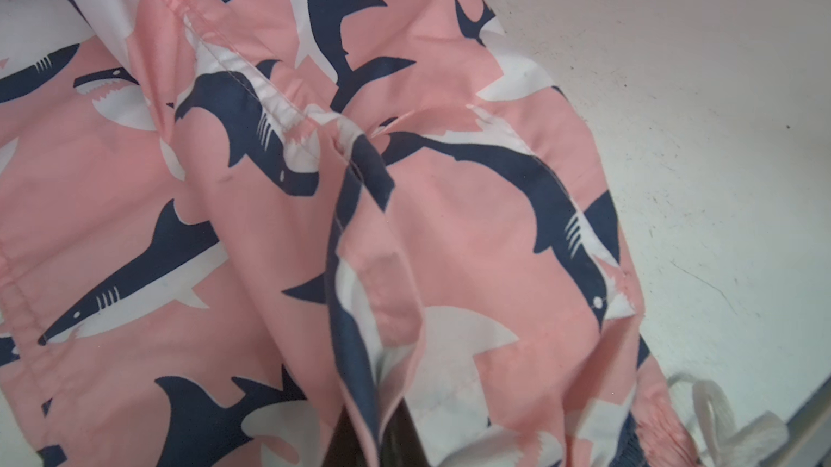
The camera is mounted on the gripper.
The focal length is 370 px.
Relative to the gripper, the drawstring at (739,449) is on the right.
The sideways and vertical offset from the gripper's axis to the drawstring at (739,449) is 15.5 centimetres right and 6.7 centimetres down.
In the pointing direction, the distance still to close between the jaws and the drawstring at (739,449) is 3.1 centimetres.
